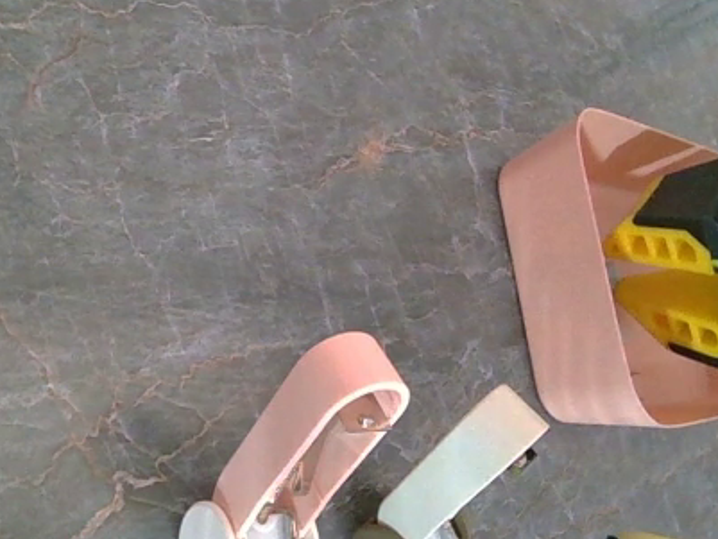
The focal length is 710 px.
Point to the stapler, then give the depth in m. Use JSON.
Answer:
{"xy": [307, 427], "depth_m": 0.144}

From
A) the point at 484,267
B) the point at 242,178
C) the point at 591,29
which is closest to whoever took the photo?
the point at 242,178

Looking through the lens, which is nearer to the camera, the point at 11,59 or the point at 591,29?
the point at 11,59

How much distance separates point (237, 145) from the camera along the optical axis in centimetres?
22.5

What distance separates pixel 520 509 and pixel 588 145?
160 mm

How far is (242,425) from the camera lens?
198 mm

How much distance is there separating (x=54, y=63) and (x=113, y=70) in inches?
0.70

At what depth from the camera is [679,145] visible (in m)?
0.349

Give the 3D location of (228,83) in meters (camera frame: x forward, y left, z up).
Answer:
(0.230, 0.043, 0.060)

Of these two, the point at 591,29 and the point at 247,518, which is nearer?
the point at 247,518

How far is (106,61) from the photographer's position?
200 millimetres

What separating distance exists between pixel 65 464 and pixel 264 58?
150 millimetres

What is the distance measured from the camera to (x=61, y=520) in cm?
15.7

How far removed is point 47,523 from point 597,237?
0.214 m

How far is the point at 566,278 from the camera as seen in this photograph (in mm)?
286

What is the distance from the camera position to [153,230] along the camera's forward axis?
19.6 cm

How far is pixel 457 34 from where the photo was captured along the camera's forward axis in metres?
0.330

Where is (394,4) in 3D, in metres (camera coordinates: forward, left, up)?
(0.304, -0.014, 0.111)
